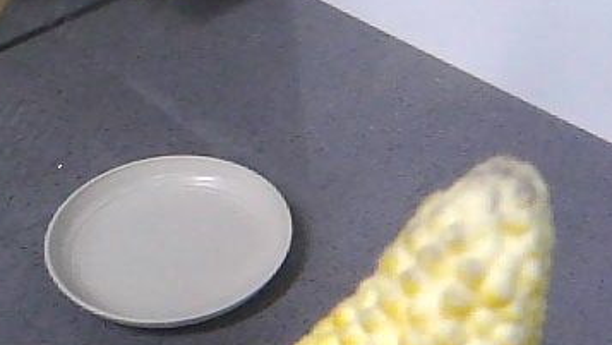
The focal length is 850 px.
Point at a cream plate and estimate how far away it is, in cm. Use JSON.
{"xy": [165, 242], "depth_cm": 73.7}
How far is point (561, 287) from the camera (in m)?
0.728
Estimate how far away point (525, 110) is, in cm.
92.7
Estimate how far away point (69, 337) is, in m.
0.665
